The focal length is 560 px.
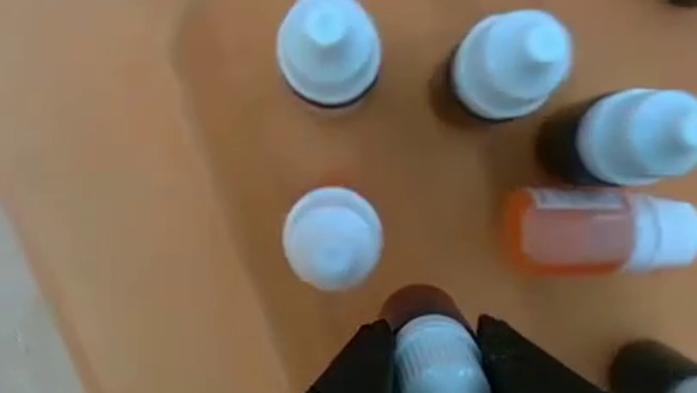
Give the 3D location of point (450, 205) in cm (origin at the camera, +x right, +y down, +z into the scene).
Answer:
(2.3, 0.2, 12.1)

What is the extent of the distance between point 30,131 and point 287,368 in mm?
74

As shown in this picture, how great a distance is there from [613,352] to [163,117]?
4.48 inches

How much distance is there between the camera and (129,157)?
12.0 cm

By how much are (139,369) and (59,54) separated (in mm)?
69

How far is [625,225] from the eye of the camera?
0.105 m

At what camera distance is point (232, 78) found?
4.70 inches

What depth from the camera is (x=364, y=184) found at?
121mm

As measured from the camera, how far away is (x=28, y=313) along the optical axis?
0.123 m

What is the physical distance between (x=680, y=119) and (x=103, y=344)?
0.121m

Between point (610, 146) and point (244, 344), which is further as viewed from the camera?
point (244, 344)

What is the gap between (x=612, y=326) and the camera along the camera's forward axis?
0.406 feet

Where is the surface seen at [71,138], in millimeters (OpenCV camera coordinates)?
(-58, -12, 120)

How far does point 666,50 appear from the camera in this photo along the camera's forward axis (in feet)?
0.397

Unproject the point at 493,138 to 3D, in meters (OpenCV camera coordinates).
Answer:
(0.031, -0.012, 0.118)

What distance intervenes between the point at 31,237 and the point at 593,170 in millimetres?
115

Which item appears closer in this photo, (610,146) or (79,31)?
(610,146)

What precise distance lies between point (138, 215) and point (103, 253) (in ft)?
0.037

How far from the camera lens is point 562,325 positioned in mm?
123

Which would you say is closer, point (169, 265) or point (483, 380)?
point (483, 380)

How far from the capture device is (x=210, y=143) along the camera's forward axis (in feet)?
0.394
